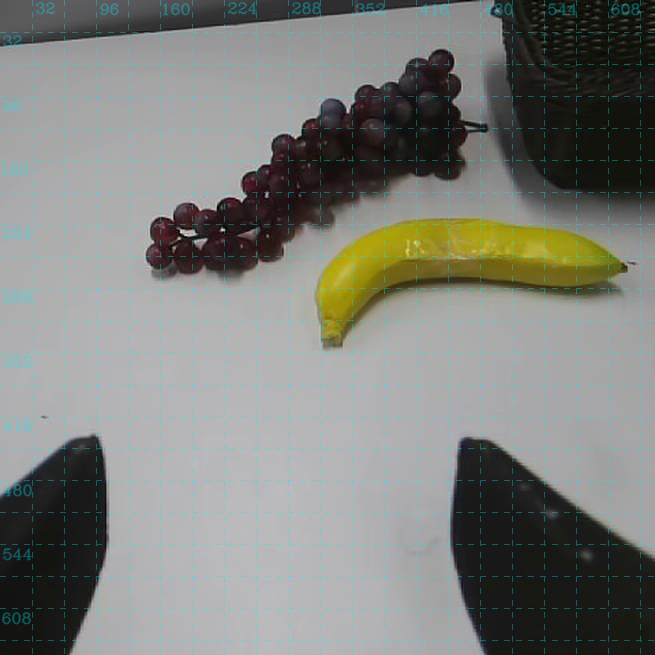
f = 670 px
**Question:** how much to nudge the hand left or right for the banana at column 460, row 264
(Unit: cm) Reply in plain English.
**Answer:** Something like 11.6 cm right.

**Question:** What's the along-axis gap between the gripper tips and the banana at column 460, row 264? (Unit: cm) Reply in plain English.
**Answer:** I'd say 28.8 cm.

